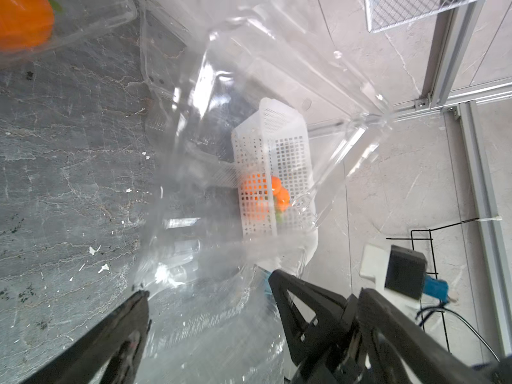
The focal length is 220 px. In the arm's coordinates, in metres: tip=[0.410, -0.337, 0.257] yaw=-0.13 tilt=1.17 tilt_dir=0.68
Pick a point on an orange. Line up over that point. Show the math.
Orange: at (14, 24)
Where the gripper would land: (54, 272)
Error right in the image ~ -0.076 m
Error up in the image ~ 0.181 m
Image right, in the arm's axes = (cos(yaw), sin(yaw)) = (cos(-0.13), sin(-0.13)) = (0.992, -0.130)
Image up, in the arm's axes = (-sin(yaw), cos(yaw)) = (0.130, 0.992)
Move = error right * image right + error up * image up = -0.076 * (0.992, -0.130) + 0.181 * (0.130, 0.992) = (-0.052, 0.189) m
Target = tip + move = (0.410, -0.337) + (-0.052, 0.189) = (0.358, -0.148) m
Distance to move = sqrt((-0.052)**2 + 0.189**2) = 0.196 m
Lined up before the move (within 0.02 m)? 0.196 >= 0.02, so no
